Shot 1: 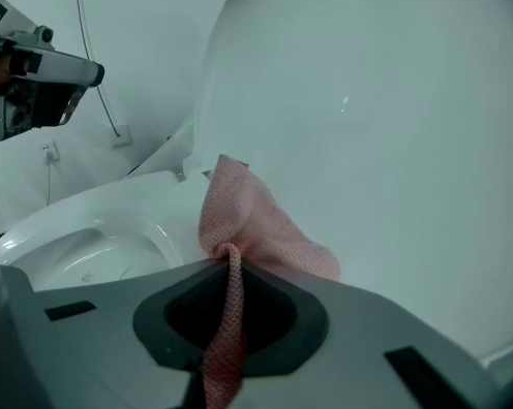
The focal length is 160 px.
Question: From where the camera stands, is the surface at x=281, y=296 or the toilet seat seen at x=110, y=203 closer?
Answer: the surface at x=281, y=296

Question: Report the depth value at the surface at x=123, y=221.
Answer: 15 cm

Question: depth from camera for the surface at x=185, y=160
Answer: 22 cm

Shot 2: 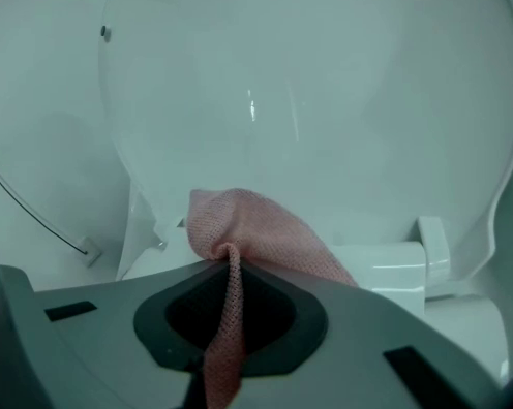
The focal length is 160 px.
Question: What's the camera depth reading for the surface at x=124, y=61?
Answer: 10 cm

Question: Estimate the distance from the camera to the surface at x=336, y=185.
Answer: 12 cm

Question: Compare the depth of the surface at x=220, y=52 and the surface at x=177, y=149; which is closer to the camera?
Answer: the surface at x=220, y=52

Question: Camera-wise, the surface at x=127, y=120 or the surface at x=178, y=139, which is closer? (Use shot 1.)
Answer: the surface at x=178, y=139

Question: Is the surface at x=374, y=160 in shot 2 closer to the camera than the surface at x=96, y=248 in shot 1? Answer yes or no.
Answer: yes

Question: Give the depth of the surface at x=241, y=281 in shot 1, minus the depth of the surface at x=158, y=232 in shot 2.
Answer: -10 cm

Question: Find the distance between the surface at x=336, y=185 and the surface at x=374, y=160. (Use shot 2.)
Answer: 4 cm

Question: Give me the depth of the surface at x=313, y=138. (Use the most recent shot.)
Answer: 12 cm

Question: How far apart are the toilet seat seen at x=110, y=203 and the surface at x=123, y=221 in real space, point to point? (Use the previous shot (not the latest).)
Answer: 4 cm

